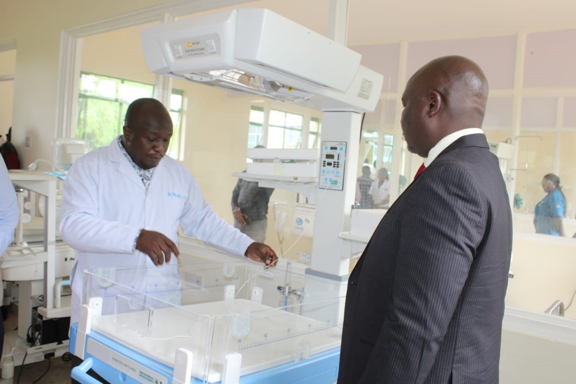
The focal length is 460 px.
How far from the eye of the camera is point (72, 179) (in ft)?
5.63

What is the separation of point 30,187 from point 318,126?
6.19 feet

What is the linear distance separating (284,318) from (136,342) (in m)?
0.38

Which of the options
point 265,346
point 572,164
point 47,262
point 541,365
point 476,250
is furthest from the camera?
point 572,164

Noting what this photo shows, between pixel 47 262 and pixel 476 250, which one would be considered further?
pixel 47 262

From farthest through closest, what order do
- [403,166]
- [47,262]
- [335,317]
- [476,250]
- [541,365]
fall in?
[403,166] > [47,262] > [541,365] > [335,317] > [476,250]

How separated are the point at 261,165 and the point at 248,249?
49cm

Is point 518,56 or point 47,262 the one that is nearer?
point 47,262

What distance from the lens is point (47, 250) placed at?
274 centimetres

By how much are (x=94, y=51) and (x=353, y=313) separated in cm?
518

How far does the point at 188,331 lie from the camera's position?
111 cm

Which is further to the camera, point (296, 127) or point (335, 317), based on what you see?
point (296, 127)

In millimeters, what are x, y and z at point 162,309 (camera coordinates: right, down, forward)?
(-315, 294, 1152)

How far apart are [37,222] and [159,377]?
2839 mm

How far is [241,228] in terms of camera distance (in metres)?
3.60

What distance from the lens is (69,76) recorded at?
4.57m

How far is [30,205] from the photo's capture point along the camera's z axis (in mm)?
2916

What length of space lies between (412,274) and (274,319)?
56 centimetres

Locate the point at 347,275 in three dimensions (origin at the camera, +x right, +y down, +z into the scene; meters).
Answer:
(0.27, 0.38, 2.07)

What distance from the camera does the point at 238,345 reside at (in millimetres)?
1074

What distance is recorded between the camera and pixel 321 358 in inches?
49.3

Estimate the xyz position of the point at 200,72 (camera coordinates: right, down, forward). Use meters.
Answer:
(-0.25, -0.34, 1.32)

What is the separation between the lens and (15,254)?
275 cm
